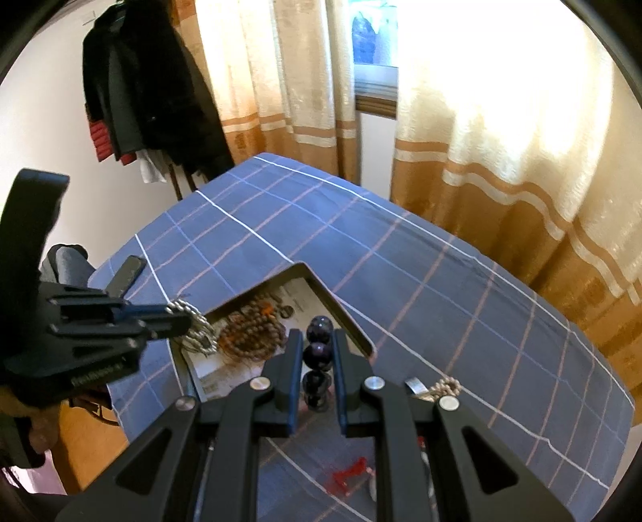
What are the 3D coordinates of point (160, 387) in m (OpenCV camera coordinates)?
(-0.204, 0.152, 0.257)

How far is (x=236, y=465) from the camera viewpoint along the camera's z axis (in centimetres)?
4.4

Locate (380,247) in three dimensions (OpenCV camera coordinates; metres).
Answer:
(0.102, -0.041, 0.361)

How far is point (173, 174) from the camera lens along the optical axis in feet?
4.043

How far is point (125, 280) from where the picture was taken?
37.7cm

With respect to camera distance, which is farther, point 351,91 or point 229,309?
point 351,91

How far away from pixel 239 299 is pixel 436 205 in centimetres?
60.9

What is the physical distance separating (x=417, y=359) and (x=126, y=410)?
399 millimetres

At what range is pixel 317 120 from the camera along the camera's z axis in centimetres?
66.8

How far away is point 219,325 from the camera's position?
29.8 cm

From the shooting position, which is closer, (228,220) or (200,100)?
(228,220)

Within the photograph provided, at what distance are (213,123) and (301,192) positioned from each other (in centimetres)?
81.5

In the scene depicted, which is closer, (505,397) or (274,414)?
(274,414)

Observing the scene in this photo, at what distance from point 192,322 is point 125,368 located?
8.3cm

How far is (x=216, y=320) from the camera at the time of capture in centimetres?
29.6

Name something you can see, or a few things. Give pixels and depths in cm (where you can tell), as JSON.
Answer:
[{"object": "open metal tin", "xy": [317, 285], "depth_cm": 29.6}, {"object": "band", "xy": [437, 388]}, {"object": "black flat bar", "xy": [126, 275], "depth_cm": 38.4}, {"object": "silver bead bracelet", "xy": [197, 327]}, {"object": "brown bead strand", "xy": [253, 333]}, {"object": "dark bead bracelet", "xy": [319, 349]}]

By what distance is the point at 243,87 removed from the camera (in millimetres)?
793

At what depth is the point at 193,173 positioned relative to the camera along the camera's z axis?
114.2 cm
